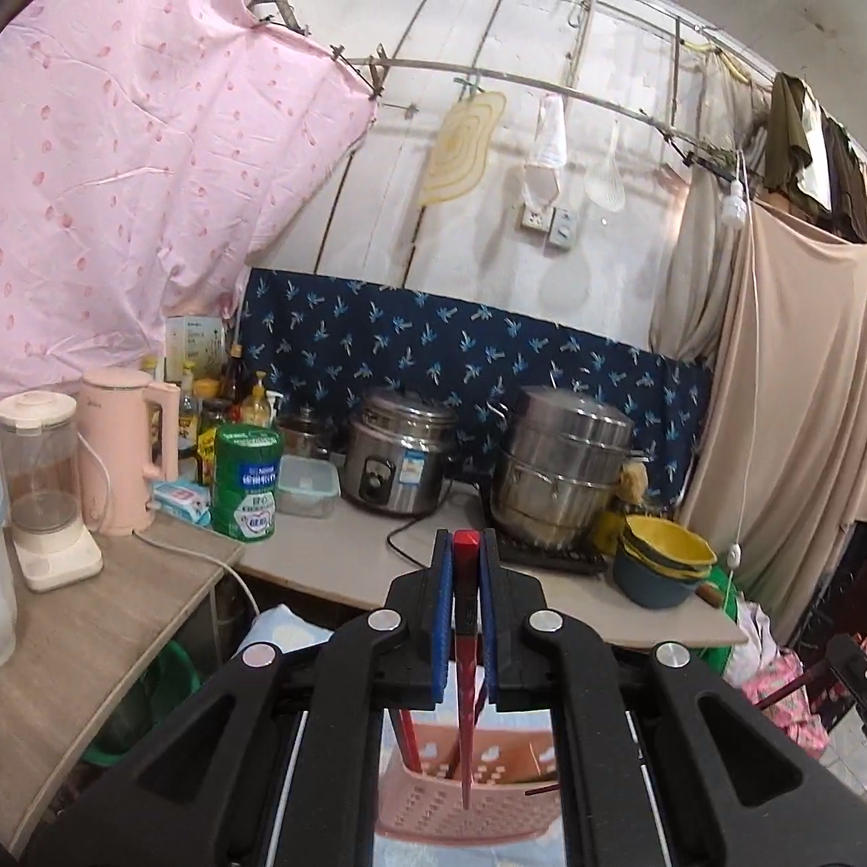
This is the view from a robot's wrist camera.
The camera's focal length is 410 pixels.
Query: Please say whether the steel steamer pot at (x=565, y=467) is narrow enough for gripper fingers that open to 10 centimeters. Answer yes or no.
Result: no
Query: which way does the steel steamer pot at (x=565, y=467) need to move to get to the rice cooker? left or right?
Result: left
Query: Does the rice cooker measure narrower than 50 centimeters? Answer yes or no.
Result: yes
